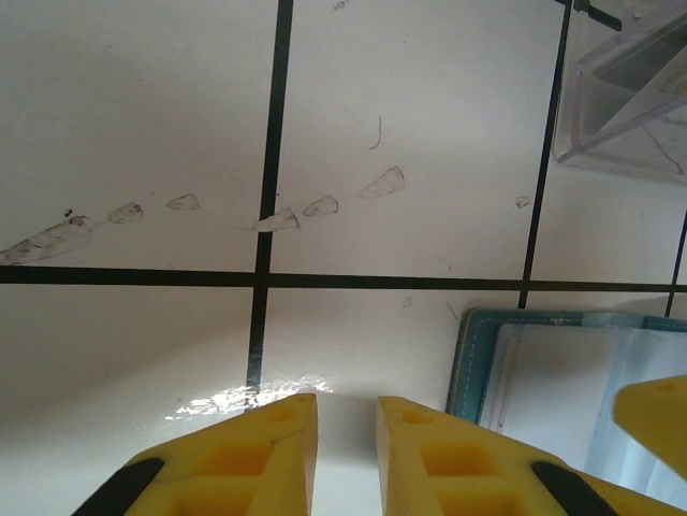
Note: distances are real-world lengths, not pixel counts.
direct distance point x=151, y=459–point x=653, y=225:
8 in
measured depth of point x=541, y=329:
6 in
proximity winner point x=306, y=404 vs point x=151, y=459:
point x=151, y=459
